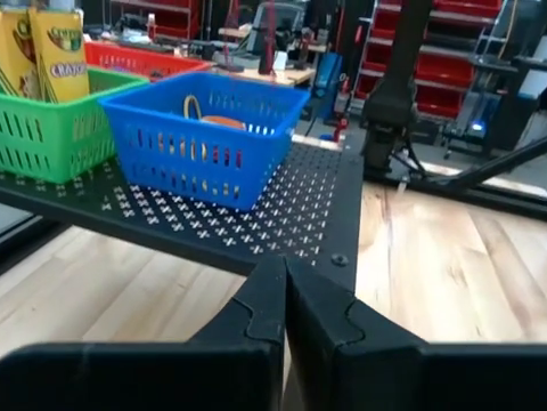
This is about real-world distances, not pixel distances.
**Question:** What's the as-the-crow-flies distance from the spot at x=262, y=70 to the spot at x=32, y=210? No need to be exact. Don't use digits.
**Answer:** one thousand eight hundred thirty-seven millimetres

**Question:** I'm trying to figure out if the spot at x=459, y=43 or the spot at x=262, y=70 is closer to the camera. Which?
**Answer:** the spot at x=262, y=70

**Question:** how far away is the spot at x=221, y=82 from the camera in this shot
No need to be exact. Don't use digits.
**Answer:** three hundred thirty-eight millimetres

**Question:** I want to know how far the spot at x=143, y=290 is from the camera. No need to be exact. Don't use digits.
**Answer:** three hundred fifty millimetres

